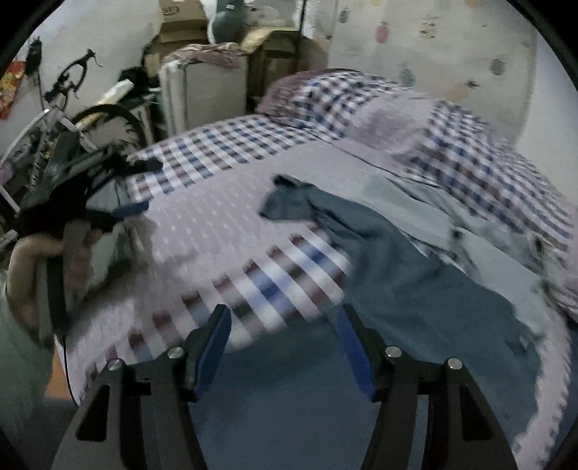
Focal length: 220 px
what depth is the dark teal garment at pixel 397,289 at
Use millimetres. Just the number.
268
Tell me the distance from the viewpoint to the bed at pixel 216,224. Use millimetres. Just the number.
329
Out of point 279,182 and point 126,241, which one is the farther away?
point 279,182
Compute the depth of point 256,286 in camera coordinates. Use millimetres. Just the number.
264
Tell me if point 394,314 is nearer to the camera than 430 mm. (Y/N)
Y
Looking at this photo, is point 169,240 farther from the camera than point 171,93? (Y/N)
N
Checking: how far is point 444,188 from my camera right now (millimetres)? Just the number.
436
